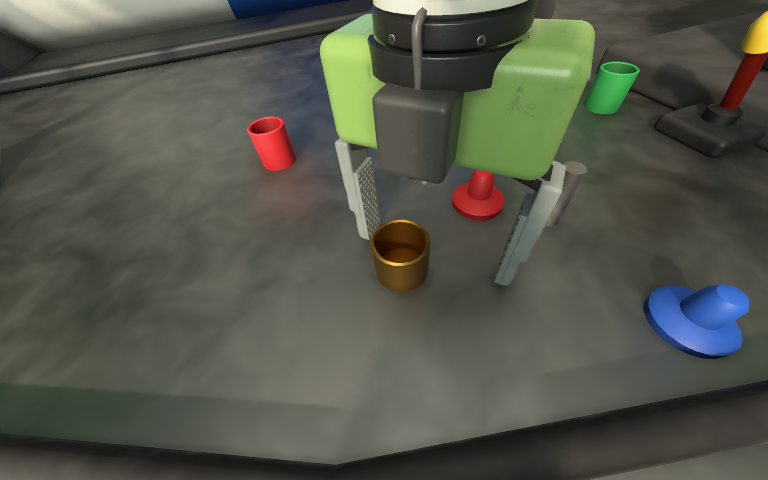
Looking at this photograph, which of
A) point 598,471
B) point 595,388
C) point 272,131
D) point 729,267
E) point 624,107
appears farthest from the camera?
point 624,107

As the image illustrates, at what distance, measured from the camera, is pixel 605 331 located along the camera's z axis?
190 millimetres

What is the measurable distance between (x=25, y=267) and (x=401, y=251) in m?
0.35

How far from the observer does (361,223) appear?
23.4 cm

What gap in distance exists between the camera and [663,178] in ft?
0.91

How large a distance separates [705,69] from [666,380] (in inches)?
15.01

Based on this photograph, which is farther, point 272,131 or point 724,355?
point 272,131

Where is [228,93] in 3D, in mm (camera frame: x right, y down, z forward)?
(-268, -253, 494)

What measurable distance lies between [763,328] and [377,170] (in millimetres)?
316

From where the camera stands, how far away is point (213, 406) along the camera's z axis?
0.18m

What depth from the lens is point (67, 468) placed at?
14.2cm

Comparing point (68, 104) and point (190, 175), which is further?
point (68, 104)

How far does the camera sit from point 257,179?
1.078 ft

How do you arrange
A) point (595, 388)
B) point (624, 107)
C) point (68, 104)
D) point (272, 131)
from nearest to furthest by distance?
1. point (595, 388)
2. point (272, 131)
3. point (624, 107)
4. point (68, 104)

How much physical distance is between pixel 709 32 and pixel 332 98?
0.58m

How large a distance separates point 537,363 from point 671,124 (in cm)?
32.2

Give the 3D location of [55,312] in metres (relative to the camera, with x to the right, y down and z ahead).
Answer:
(-0.268, 0.059, 0.234)

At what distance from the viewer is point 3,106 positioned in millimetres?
537

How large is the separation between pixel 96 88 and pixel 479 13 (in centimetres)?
78.7

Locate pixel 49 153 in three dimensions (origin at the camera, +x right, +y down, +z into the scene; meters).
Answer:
(-0.474, -0.123, 0.407)

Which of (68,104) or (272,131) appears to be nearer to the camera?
(272,131)

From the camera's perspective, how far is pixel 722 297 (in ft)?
0.53

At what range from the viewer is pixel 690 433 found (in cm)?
13.3
